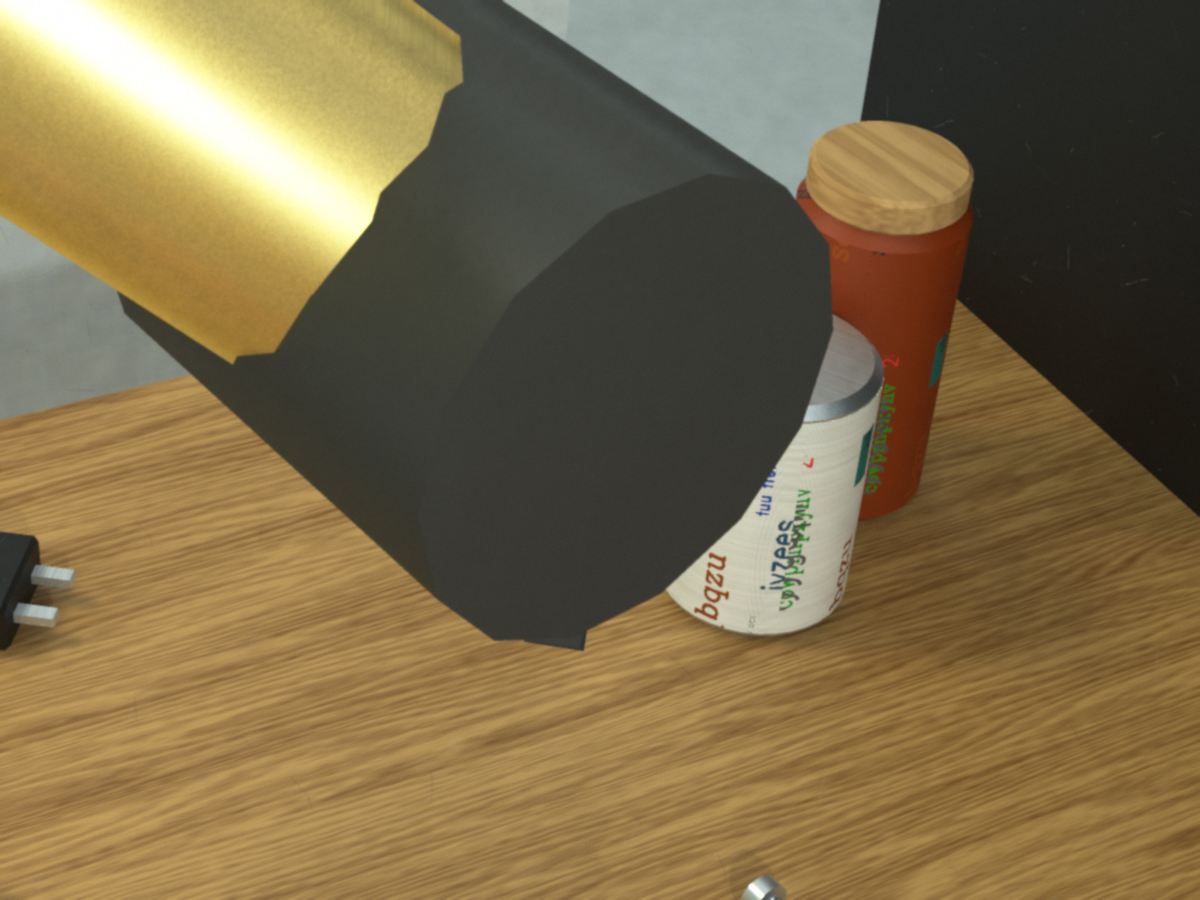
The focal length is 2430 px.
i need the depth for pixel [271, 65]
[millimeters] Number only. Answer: 345
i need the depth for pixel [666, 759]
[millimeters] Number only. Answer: 873
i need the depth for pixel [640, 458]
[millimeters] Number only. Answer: 375
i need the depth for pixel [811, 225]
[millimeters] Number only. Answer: 372
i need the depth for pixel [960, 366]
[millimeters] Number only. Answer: 1083
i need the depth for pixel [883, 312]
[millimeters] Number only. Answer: 919
